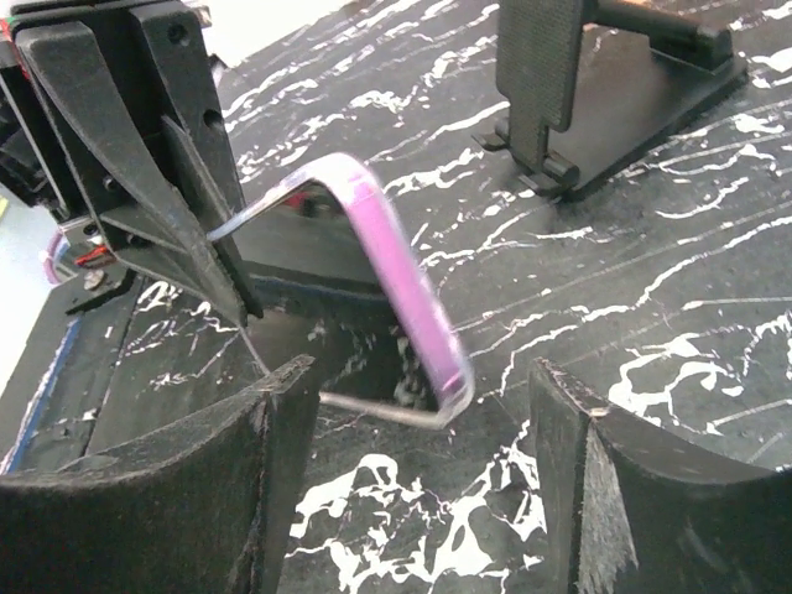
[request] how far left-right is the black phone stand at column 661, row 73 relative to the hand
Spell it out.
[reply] right: thirteen centimetres
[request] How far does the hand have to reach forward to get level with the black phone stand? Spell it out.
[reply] twenty centimetres
